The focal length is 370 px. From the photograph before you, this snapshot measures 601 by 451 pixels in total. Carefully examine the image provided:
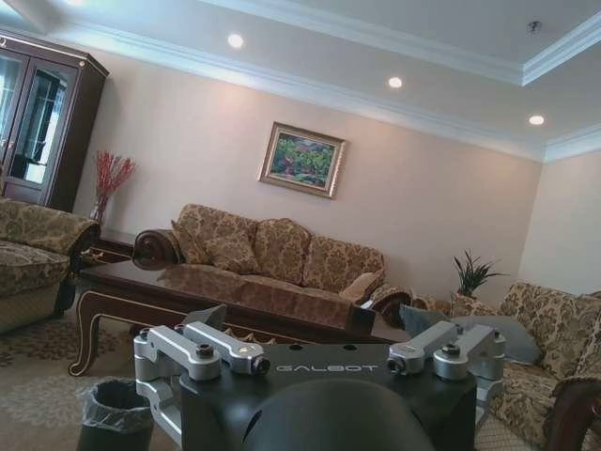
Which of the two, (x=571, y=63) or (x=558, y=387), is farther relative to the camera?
(x=571, y=63)

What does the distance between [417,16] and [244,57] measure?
1.745 metres

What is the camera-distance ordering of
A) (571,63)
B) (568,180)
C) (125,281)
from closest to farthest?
(125,281)
(571,63)
(568,180)

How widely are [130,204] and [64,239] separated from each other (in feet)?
5.125

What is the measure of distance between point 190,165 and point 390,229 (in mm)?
2191

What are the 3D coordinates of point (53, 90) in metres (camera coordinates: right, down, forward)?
(-2.260, -1.274, 3.385)

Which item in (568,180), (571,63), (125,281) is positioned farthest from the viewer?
(568,180)

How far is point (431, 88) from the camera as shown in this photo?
338.7 centimetres

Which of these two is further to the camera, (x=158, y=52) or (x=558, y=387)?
(x=158, y=52)

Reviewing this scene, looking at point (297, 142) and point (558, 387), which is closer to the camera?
point (558, 387)

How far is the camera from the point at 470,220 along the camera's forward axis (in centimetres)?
394.5

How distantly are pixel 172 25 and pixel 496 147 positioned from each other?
137.99 inches

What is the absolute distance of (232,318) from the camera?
69.39 inches

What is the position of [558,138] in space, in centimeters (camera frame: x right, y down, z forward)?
(272.3, -93.1, 380.1)

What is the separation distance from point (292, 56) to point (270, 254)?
1.855 metres

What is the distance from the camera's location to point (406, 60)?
3028 millimetres

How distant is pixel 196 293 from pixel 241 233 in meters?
1.728

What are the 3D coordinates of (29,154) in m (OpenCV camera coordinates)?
(-2.493, -0.686, 3.406)

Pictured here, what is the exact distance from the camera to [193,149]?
12.481 feet

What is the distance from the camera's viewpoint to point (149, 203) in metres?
3.779

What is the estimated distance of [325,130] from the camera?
3.877 m

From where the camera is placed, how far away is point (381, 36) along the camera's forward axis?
289.2 cm

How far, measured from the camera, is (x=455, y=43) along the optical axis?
111.95 inches
